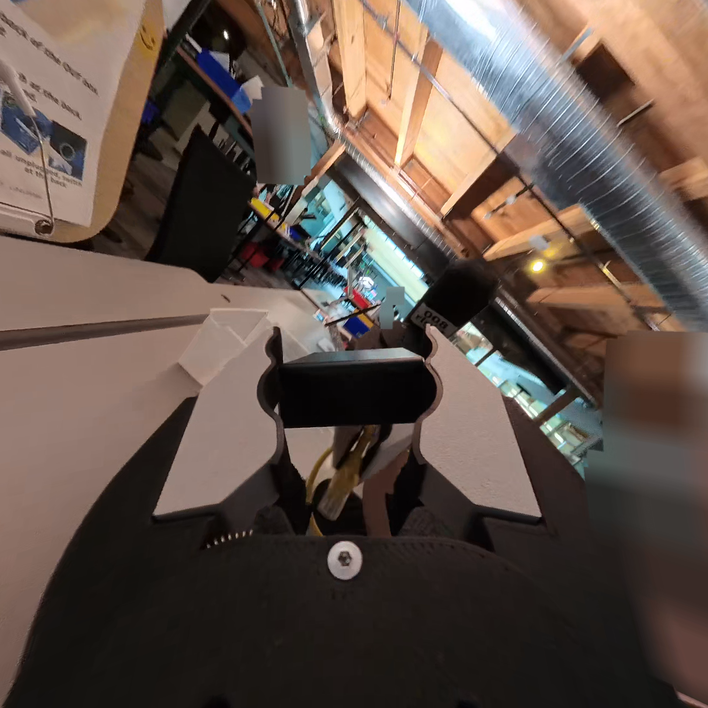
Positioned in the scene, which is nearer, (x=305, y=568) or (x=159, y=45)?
(x=305, y=568)

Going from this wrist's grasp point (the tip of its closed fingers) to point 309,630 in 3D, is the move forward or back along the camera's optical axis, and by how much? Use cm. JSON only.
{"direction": "back", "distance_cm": 11.0}

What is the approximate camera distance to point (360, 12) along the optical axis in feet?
12.277

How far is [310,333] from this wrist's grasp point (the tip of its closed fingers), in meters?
1.230

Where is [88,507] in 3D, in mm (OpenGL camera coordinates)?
(-211, -122, -236)

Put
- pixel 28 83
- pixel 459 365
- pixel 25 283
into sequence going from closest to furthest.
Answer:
1. pixel 459 365
2. pixel 28 83
3. pixel 25 283

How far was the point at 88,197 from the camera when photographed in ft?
0.827

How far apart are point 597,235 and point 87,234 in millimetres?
4775

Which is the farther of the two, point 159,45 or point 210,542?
point 159,45

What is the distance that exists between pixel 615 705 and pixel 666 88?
2736 millimetres

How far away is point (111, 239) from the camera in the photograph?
6.897 feet

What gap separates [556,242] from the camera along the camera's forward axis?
437.8cm

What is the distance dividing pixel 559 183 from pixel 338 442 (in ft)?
9.623

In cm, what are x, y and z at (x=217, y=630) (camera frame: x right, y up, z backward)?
(-2.0, -4.0, -4.3)

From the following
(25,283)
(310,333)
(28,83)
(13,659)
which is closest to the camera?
(13,659)

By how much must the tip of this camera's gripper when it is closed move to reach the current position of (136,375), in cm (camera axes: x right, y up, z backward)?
(-27.2, -4.1, -22.0)

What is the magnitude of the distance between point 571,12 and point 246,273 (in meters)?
3.952

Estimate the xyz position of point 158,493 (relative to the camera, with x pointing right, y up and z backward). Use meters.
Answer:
(-0.042, -0.030, -0.065)

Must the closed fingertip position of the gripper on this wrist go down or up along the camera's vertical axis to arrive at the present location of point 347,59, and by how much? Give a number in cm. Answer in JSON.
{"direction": "up", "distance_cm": 421.7}

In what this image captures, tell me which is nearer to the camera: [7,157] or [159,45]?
[7,157]

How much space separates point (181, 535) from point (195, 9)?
2082 millimetres

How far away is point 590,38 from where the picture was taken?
187.6cm

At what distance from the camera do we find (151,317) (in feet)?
1.602

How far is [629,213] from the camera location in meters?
2.033

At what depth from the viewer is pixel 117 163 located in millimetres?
272

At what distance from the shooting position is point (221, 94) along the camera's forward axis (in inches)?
69.29

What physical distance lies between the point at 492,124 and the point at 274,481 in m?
4.908
